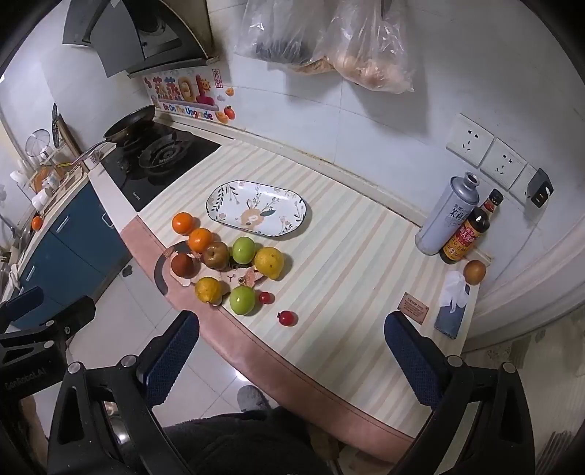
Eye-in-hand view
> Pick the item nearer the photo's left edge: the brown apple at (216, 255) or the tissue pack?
the brown apple
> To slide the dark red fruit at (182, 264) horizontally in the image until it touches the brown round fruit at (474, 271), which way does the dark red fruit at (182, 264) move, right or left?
right
